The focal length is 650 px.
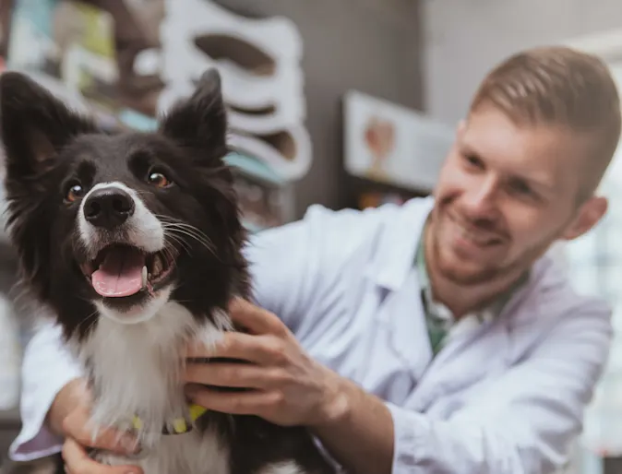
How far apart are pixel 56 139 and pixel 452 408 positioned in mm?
652

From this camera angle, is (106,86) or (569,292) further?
(106,86)

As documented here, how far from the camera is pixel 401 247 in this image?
1037 millimetres

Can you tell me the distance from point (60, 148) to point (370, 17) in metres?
0.92

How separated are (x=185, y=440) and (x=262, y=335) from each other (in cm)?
15

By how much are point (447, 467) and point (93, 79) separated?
0.95 m

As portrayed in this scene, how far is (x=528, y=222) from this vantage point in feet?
3.01

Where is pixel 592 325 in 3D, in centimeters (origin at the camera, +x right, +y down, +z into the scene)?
(43, 14, 99)

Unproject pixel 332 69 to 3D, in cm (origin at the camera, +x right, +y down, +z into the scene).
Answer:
(5, -41, 159)

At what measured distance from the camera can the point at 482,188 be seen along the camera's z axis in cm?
92

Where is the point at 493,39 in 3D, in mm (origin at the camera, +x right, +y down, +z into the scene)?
(326, -354, 1164)

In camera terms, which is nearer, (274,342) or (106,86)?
(274,342)

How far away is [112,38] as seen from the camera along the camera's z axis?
1365 mm

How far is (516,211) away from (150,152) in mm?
511

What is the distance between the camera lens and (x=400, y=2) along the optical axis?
4.39 feet

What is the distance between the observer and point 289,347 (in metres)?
0.72

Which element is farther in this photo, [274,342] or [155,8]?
[155,8]

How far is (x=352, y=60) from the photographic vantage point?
59.5 inches

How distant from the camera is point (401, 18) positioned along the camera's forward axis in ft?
4.37

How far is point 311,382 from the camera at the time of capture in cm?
73

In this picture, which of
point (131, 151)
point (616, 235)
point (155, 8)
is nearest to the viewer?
point (131, 151)

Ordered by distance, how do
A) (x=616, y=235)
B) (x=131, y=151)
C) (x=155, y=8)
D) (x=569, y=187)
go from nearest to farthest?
(x=131, y=151)
(x=569, y=187)
(x=616, y=235)
(x=155, y=8)

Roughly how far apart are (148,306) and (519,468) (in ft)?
1.72
